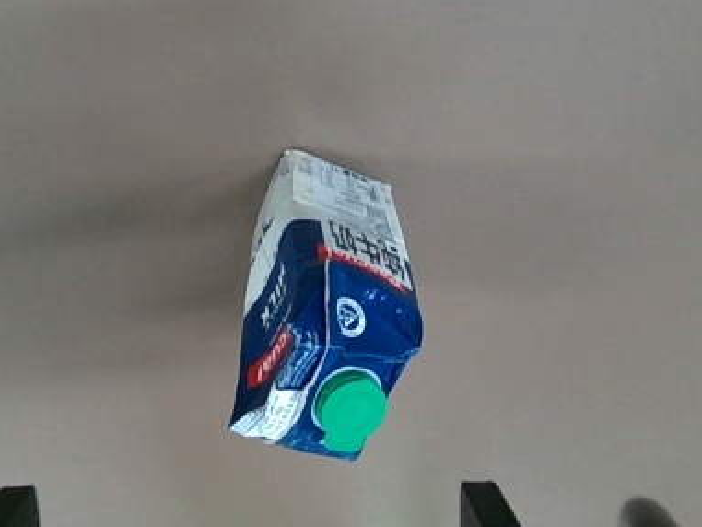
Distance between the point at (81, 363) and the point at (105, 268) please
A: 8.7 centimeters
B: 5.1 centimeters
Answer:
A
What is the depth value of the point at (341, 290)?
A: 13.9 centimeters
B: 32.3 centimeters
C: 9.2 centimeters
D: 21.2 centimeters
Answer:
B
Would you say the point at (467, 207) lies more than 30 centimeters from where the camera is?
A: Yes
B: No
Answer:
A
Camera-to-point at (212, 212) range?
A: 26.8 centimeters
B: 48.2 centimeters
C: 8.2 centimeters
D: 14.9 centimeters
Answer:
B
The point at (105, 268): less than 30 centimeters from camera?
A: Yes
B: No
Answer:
B
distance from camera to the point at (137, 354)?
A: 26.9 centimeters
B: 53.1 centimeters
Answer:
B
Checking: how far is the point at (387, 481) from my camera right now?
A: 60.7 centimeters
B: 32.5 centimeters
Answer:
A
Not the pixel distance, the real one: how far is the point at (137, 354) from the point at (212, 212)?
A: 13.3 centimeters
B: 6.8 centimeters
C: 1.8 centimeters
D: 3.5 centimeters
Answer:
A
